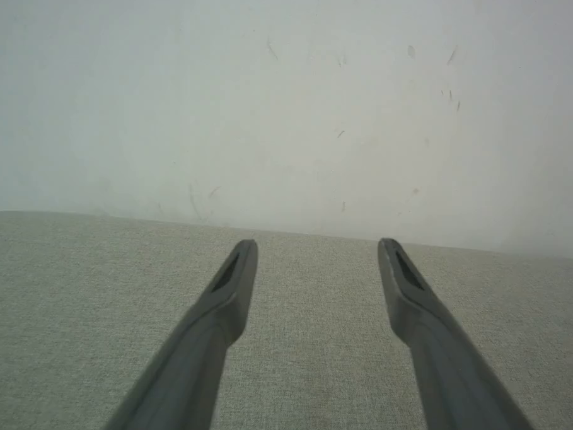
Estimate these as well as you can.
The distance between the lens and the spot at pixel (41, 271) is 316 millimetres.
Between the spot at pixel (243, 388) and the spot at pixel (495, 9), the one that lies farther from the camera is the spot at pixel (495, 9).
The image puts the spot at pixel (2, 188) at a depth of 572 millimetres.
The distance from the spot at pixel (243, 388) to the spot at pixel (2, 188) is 601 millimetres.
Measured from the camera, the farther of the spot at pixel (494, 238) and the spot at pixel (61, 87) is the spot at pixel (494, 238).
